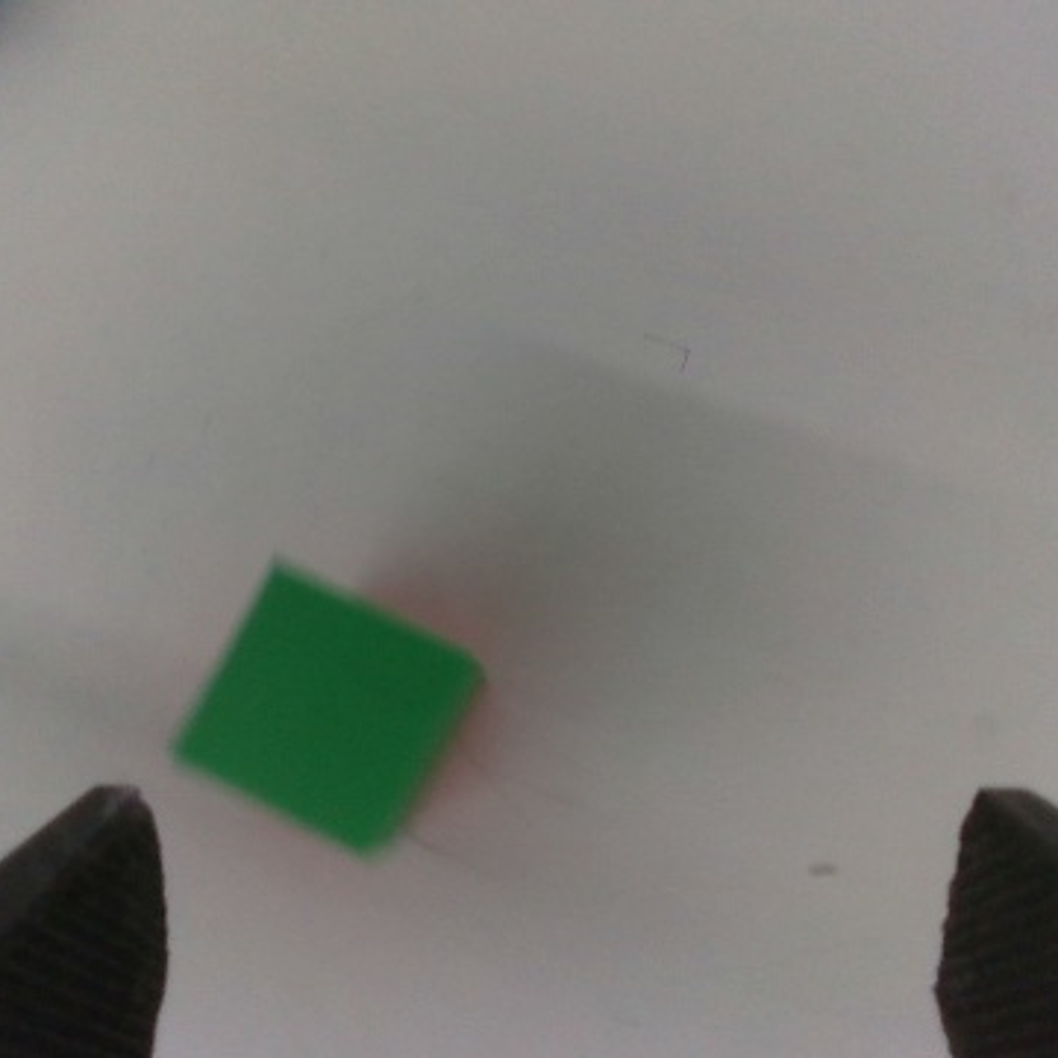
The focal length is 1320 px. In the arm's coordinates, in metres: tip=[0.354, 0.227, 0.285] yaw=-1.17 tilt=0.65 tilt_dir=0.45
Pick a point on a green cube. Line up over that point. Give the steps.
Green cube: pixel (324, 718)
Where the gripper would land: (536, 930)
Error right in the picture ≈ -0.044 m
Error up in the picture ≈ 0.042 m
Picture right, in the arm's axes = (cos(yaw), sin(yaw)) = (cos(-1.17), sin(-1.17)) = (0.390, -0.921)
Picture up, in the arm's axes = (-sin(yaw), cos(yaw)) = (0.921, 0.390)
Move = error right × picture right + error up × picture up = -0.044 × (0.390, -0.921) + 0.042 × (0.921, 0.390) = (0.022, 0.057) m
Goal = tip + move = (0.354, 0.227) + (0.022, 0.057) = (0.376, 0.284) m
Distance to move = √(0.022² + 0.057²) = 0.061 m
Lined up before moving (within 0.02 m)? 0.061 ≥ 0.02, so no
